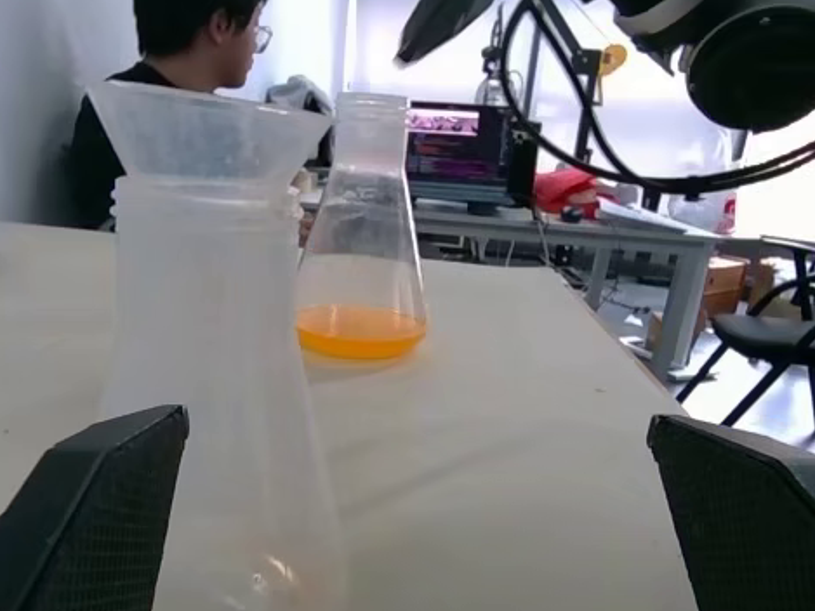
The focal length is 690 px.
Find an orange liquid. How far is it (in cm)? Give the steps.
Position in the image: (362, 330)
Opposite edges: (359, 359), (362, 305)
Apparent size = sqrt((362 - 359)**2 + (359 - 305)**2) = 54 px
Actual size ~ 3.6 cm
Depth = focal length * actual size / apparent size = 690 * 3.6 / 54 = 46.0 cm
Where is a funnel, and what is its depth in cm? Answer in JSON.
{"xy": [200, 131], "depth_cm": 14.4}
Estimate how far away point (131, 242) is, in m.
0.153
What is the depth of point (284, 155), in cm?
15.3
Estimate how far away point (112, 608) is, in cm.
7.2
